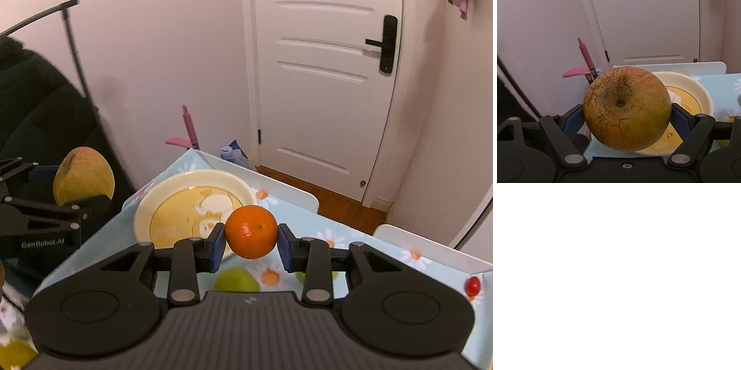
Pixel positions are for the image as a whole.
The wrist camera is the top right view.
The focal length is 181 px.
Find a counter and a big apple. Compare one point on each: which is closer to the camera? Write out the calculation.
Counter: pixel (726, 87), depth: about 36.4 cm
Big apple: pixel (627, 109), depth: about 11.9 cm
Comparison: 11.9 < 36.4
Answer: big apple
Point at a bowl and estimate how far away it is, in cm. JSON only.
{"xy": [700, 89], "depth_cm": 33.9}
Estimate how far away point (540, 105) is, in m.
0.780
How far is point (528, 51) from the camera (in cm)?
72.4
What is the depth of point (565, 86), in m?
1.012
